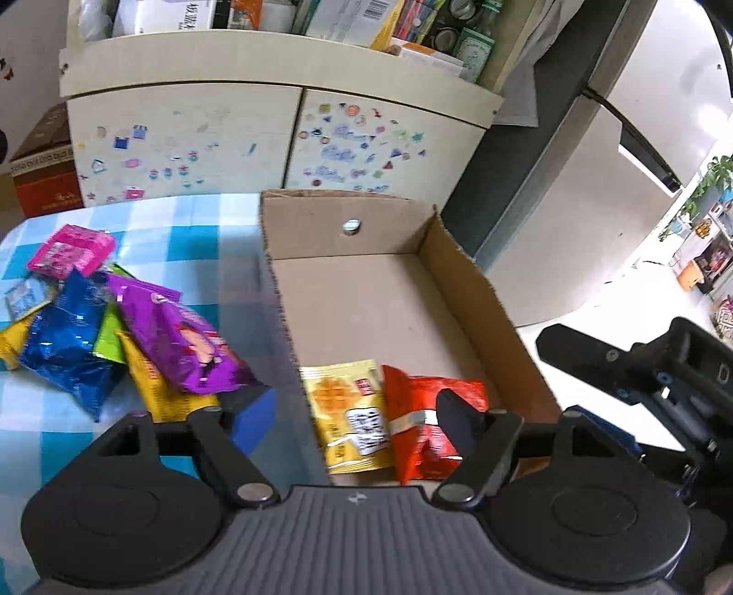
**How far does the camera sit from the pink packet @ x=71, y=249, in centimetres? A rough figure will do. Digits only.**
22

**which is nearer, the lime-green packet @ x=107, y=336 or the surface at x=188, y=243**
lime-green packet @ x=107, y=336

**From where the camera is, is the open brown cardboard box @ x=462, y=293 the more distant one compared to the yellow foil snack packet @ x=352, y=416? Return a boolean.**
True

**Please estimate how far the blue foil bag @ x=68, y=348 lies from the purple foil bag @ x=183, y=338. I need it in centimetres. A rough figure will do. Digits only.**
10

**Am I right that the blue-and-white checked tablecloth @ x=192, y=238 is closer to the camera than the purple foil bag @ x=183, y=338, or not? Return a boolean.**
False

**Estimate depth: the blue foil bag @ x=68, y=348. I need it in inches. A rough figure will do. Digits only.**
7

